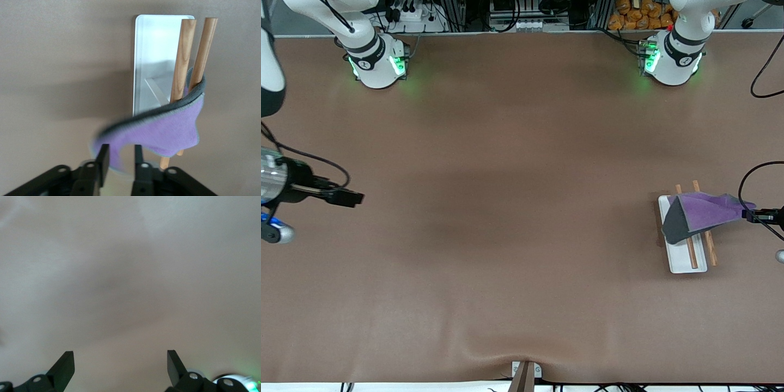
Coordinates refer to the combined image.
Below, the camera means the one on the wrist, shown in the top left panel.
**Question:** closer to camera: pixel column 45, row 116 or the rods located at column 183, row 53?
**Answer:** rods located at column 183, row 53

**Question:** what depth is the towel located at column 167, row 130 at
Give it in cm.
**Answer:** 21.8

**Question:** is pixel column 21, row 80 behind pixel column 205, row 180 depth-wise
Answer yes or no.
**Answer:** no

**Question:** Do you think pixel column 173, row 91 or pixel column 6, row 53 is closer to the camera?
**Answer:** pixel column 173, row 91

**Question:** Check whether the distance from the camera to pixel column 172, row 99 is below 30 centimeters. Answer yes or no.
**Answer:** yes

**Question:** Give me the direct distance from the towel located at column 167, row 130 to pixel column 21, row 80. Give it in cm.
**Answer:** 27.9

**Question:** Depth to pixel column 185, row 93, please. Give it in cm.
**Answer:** 25.2

